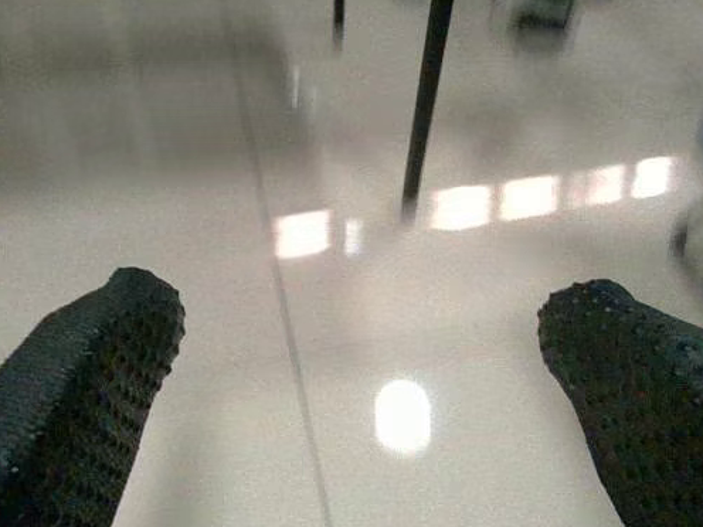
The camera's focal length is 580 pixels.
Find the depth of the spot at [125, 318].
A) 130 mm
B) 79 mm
B
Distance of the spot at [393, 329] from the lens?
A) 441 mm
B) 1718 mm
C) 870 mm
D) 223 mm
C
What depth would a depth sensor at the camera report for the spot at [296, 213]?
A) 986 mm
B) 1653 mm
A
